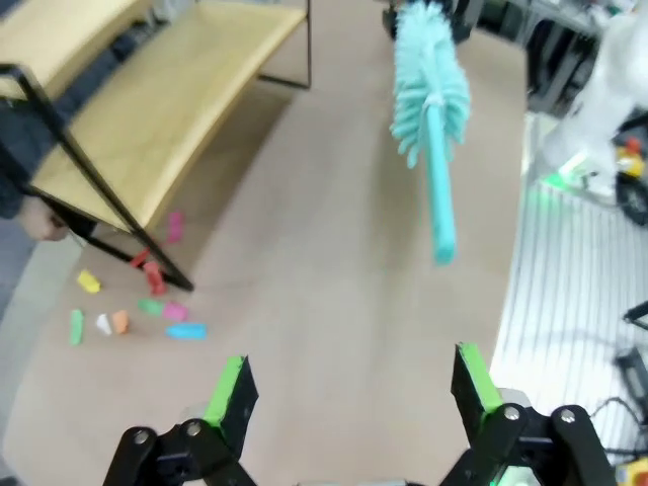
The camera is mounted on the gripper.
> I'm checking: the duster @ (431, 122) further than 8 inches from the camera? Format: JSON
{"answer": true}
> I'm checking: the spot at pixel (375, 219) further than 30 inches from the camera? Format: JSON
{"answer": false}
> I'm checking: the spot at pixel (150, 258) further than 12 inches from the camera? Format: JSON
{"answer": true}
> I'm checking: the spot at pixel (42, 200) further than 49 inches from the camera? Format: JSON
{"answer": false}
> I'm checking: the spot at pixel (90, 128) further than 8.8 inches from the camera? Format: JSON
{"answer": true}
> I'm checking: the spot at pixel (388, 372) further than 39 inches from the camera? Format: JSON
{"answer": false}
